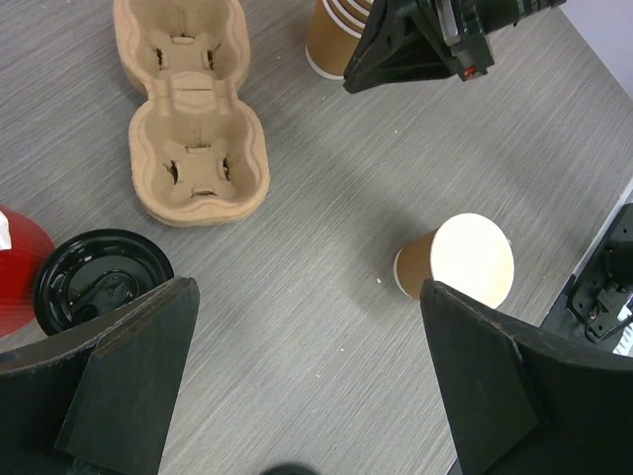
[request] Which is farther from the spot the photo was taken from, the surface at [596, 197] or the surface at [272, 460]? Return JSON.
[reply] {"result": "surface at [596, 197]"}
[request] Work out how far the surface at [220, 290] is from the camera's viewpoint. Answer in inches. Return JSON.
[reply] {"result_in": 14}
[request] What's the camera's distance to the surface at [495, 343] (inches)? Return JSON.
[reply] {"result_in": 4}
[request] how far is it the surface at [272, 460] to the surface at [596, 197]
Answer in inches. Return JSON.
[reply] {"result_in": 21}
[request] What's the depth of the surface at [37, 352] in this frame (inches)? Return JSON.
[reply] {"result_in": 3}
